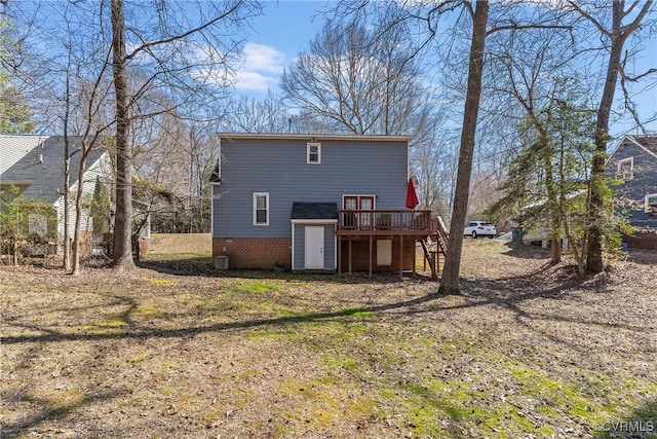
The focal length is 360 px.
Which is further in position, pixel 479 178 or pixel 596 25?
pixel 479 178

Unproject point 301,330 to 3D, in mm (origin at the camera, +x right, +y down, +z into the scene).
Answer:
(-497, 2026, 6555)

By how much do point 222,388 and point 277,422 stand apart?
984 mm

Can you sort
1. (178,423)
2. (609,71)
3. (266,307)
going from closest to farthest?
(178,423)
(266,307)
(609,71)

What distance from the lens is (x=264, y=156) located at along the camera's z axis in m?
15.9

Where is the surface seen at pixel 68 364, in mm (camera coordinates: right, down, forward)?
(-3307, 1839, 4559)

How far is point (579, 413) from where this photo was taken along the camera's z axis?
4.02 m

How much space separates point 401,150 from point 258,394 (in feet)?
44.9

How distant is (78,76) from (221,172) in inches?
306

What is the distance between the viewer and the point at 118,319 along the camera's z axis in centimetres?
655

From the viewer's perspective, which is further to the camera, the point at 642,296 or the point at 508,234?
the point at 508,234

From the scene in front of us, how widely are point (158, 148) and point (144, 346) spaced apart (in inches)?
621

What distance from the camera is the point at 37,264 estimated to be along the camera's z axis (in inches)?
447

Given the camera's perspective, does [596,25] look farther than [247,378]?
Yes

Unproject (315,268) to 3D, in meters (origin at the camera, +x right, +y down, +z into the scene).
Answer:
(-0.57, 2.18, 15.85)

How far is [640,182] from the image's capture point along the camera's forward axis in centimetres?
1989

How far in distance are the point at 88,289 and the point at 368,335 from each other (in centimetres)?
685

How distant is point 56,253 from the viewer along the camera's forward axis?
13.3m

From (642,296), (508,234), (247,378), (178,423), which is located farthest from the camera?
(508,234)

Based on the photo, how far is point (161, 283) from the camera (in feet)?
34.4

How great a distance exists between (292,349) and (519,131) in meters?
12.7

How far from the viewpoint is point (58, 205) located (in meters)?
15.3

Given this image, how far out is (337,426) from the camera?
3.54 metres
